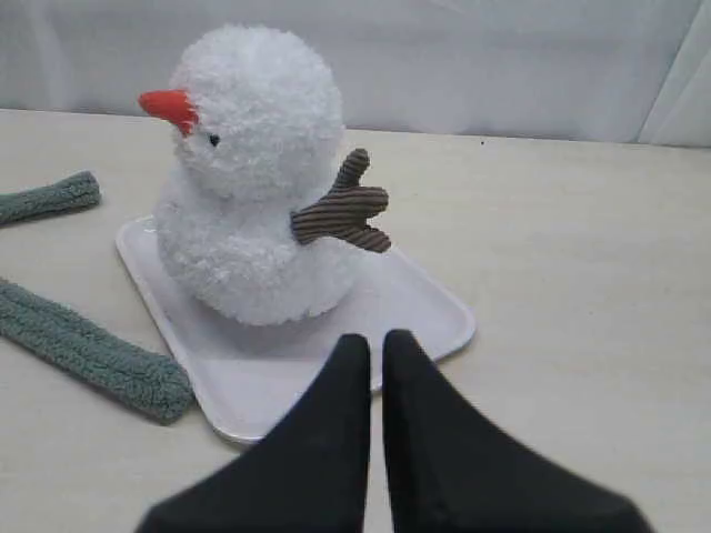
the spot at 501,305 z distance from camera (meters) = 0.426
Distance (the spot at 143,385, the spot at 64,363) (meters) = 0.056
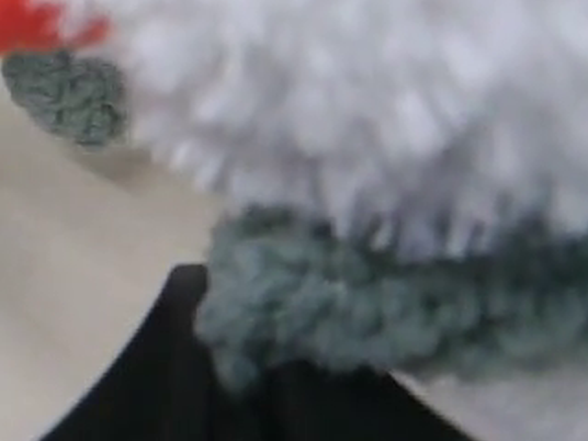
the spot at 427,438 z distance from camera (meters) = 0.077
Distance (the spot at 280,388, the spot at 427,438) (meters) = 0.015
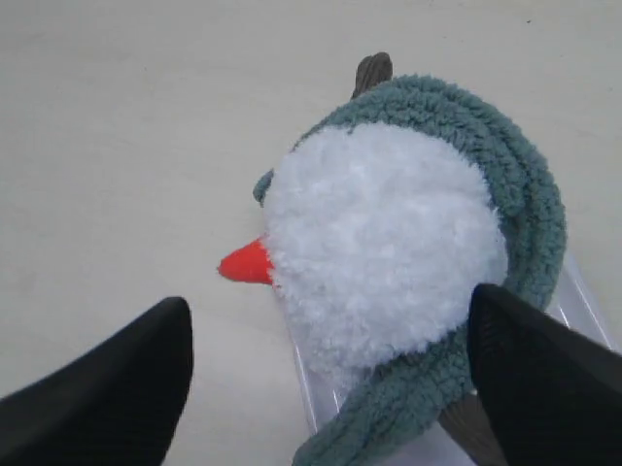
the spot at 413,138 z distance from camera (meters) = 0.200
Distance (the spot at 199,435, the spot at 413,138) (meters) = 0.265
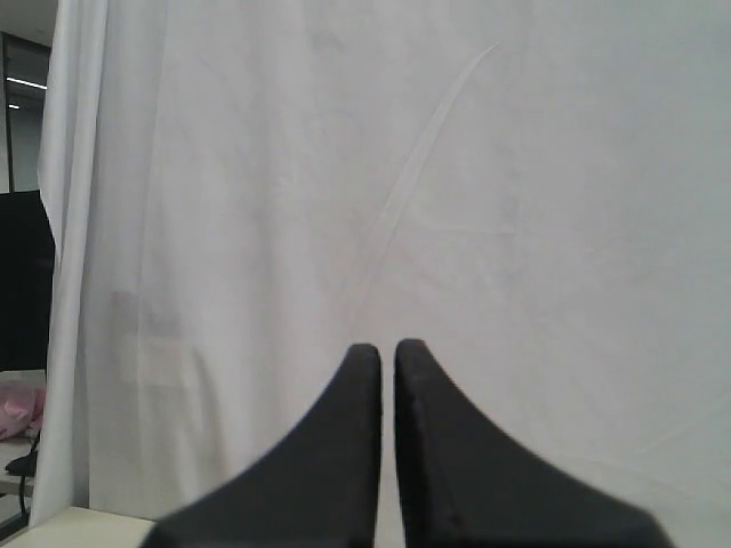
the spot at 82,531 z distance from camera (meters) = 0.891
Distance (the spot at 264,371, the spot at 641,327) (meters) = 0.515
